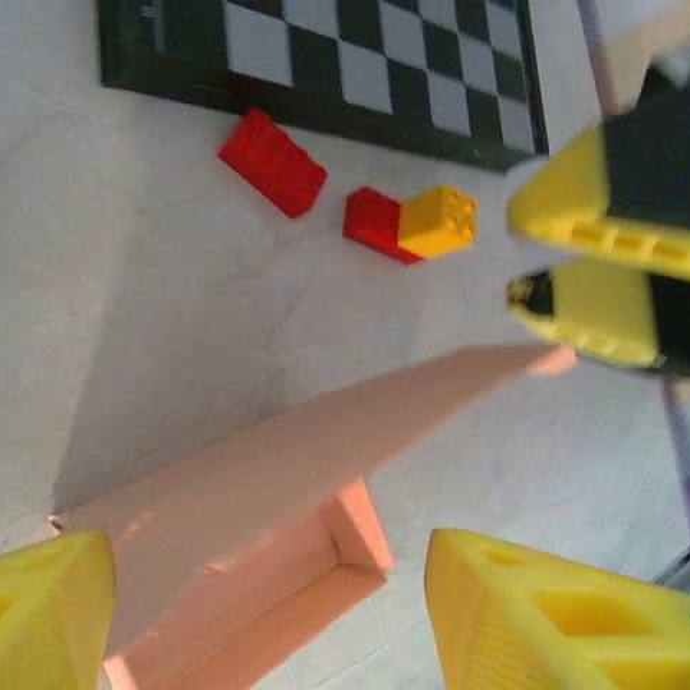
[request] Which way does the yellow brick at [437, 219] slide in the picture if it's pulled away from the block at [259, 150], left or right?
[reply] Right.
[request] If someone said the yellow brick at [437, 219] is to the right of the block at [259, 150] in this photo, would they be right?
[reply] Yes.
